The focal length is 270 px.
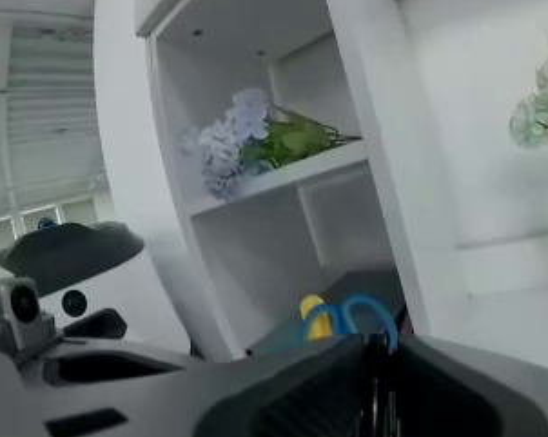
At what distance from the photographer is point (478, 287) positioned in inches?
13.50

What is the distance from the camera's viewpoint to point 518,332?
0.229 meters

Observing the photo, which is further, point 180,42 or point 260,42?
point 260,42

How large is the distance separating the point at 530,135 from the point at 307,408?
223 mm

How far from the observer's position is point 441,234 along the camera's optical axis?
27.2cm

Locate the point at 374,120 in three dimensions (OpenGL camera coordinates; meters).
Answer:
(0.068, 0.070, -0.178)

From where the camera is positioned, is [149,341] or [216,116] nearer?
[216,116]

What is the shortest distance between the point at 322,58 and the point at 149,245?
1008 mm

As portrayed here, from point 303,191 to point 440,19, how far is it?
1.267ft

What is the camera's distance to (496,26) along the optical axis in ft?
0.818

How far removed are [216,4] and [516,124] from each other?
1.207 feet

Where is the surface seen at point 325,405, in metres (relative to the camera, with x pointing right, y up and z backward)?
(0.013, -0.062, -0.082)

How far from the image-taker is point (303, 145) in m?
0.287

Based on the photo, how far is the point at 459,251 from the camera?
1.157 ft

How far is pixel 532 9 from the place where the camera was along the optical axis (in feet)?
0.669

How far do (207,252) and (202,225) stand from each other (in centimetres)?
3.6

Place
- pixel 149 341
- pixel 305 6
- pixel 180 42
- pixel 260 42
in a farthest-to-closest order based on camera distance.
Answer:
pixel 149 341
pixel 260 42
pixel 180 42
pixel 305 6

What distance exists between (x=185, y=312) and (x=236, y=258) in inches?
32.05

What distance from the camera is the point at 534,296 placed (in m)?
0.264

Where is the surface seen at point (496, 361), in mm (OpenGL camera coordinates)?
(65, -48, -61)

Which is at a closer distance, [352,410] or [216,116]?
[352,410]

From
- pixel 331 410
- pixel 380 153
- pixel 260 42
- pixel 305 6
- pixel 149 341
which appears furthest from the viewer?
pixel 149 341

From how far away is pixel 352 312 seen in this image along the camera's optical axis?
1.046 ft
